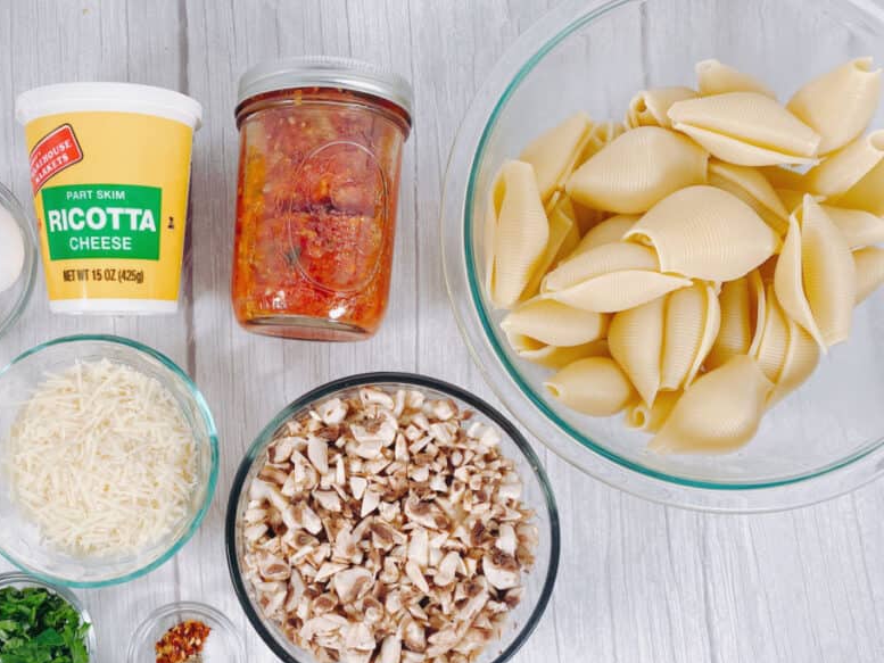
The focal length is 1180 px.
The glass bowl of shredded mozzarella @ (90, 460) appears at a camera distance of fifty-eight centimetres.
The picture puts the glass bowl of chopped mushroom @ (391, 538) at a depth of fifty-six centimetres.
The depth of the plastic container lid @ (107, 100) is fifty-four centimetres.
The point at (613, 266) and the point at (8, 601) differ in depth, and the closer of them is the point at (613, 266).
